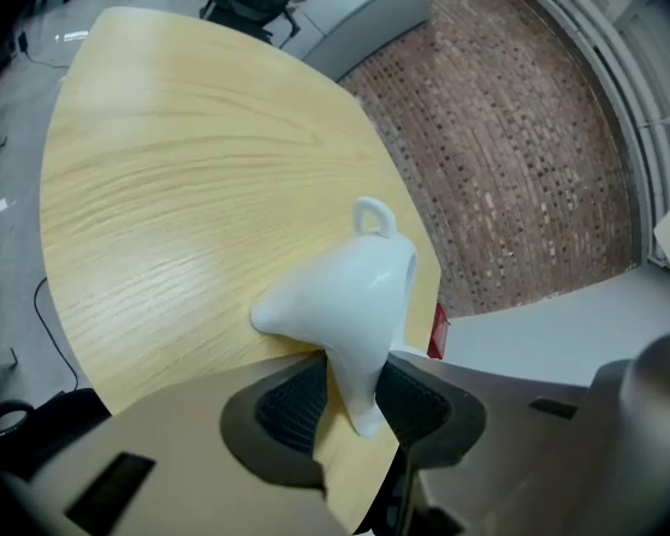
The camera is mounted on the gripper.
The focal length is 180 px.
<question>How far off is the surface at (503, 263) from whoever took this picture (cm)?</question>
<answer>Its depth is about 112.0 cm.</answer>
<question>Depth of the surface at (449, 313) from the viewer (cm)?</question>
<answer>Around 155.9 cm.</answer>
<question>what is distance between the surface at (449, 313) and the surface at (503, 263)
Answer in cm.</question>
<answer>Estimated: 69.3 cm.</answer>
<question>Is it the case that the surface at (268, 107) lies farther from the camera than the surface at (229, 250)?</question>
<answer>Yes.</answer>
<question>What is the distance between the camera and the surface at (427, 207) (cm)?</question>
<answer>The surface at (427, 207) sits about 132.6 cm away.</answer>
<question>The surface at (420, 107) is how far from the camera (cm)?</question>
<answer>101.6 cm, roughly.</answer>
